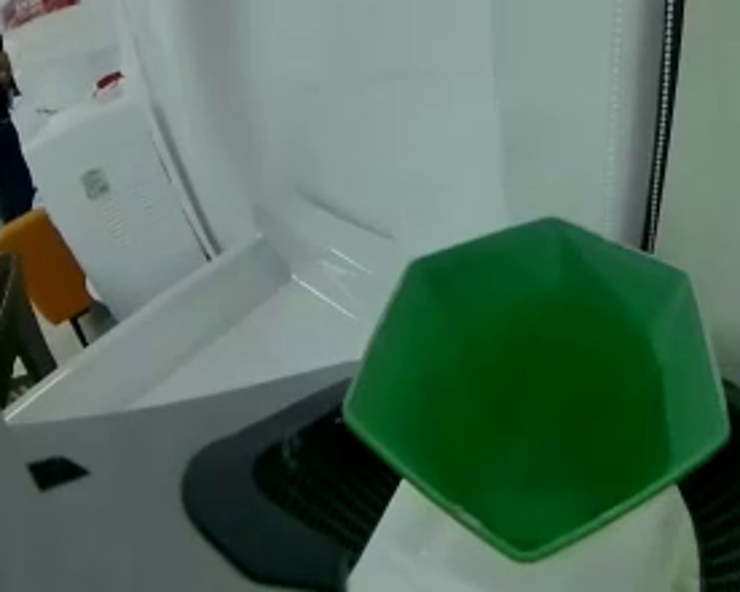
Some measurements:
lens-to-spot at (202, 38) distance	42.0 cm
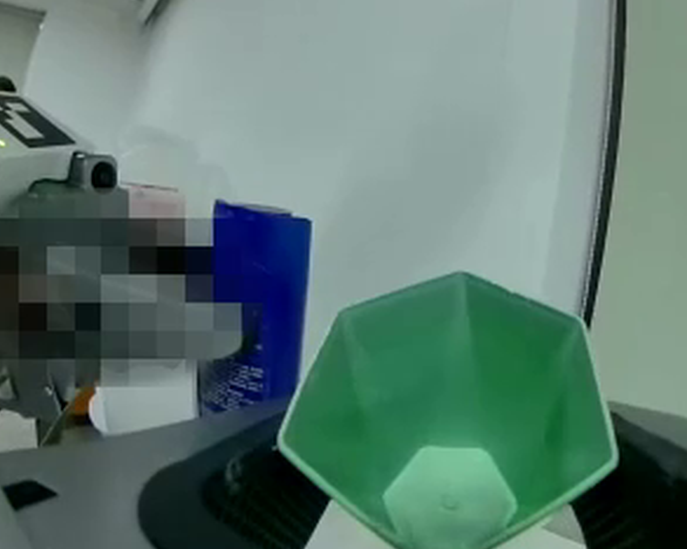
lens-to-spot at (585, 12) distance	28.6 cm
